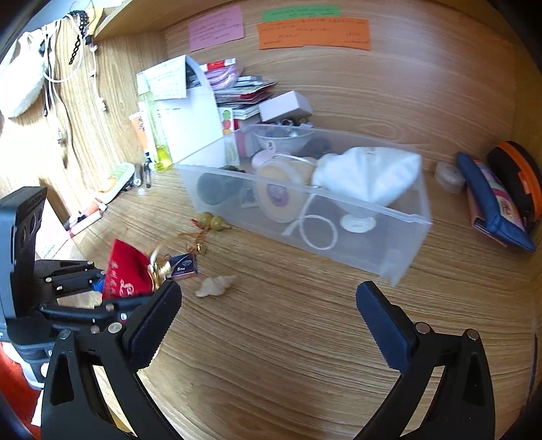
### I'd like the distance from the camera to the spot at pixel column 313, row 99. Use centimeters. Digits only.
33.5

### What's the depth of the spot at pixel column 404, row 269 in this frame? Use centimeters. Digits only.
14.2

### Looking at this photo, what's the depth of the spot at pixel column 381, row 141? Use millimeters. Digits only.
227

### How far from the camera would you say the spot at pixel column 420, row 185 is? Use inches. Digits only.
5.5

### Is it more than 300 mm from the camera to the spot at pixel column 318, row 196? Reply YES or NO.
NO

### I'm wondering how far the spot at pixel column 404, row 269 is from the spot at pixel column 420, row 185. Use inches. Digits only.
2.8

